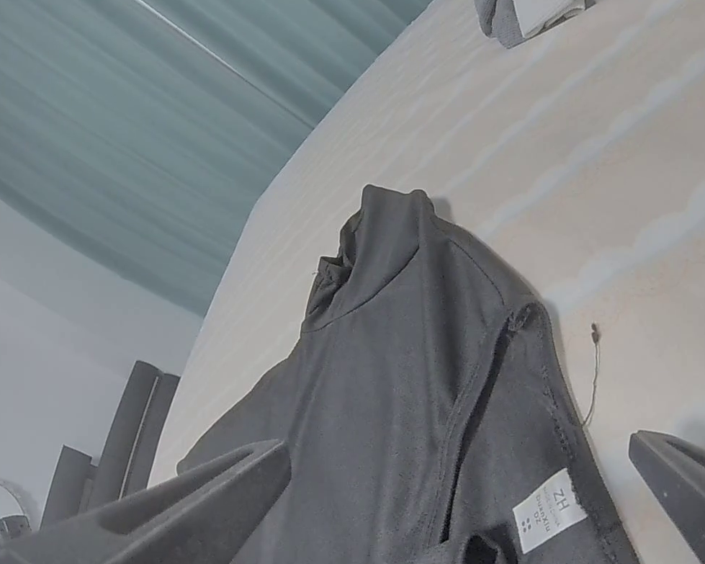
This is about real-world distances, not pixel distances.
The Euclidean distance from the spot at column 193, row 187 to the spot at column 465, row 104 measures 187 centimetres.
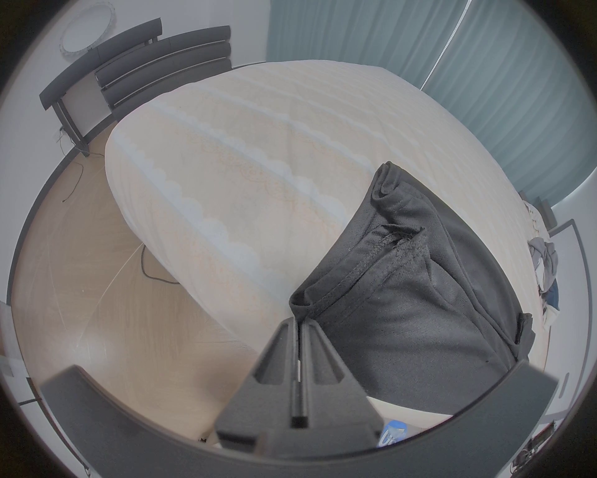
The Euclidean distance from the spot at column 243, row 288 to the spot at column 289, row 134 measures 16 centimetres.
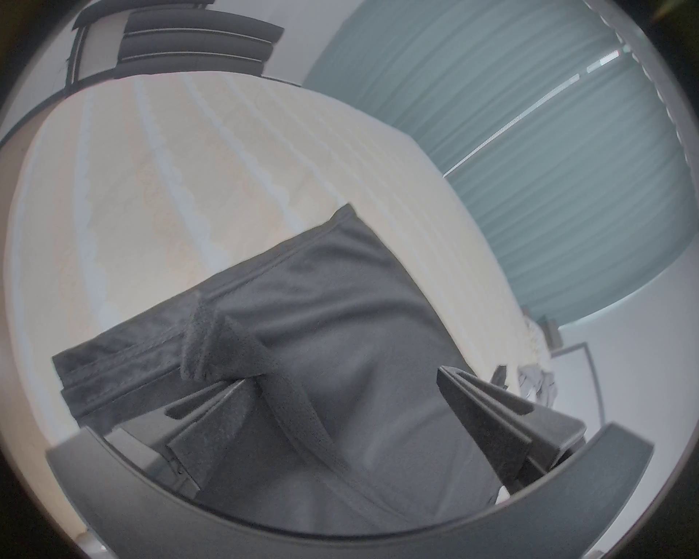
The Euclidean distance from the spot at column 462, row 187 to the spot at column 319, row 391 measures 160 centimetres.
